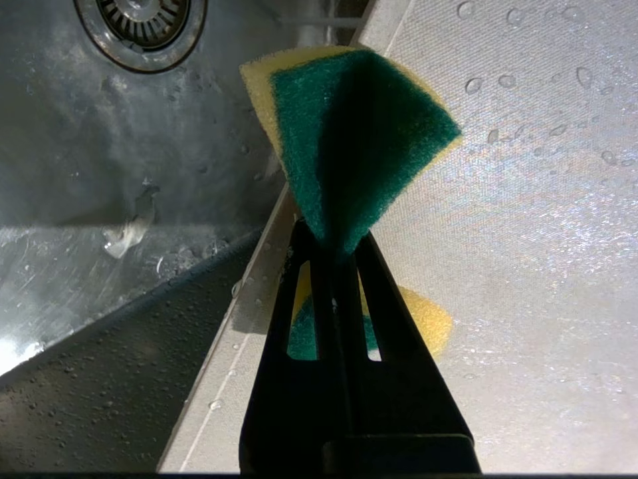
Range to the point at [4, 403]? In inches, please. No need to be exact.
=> It's 12 in away.
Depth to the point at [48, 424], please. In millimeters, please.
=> It's 298 mm away.
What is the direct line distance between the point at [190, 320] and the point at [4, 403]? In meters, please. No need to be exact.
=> The distance is about 0.15 m.
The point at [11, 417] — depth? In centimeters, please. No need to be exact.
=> It's 30 cm away.
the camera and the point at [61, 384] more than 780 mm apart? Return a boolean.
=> false
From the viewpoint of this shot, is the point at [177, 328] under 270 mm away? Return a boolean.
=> false
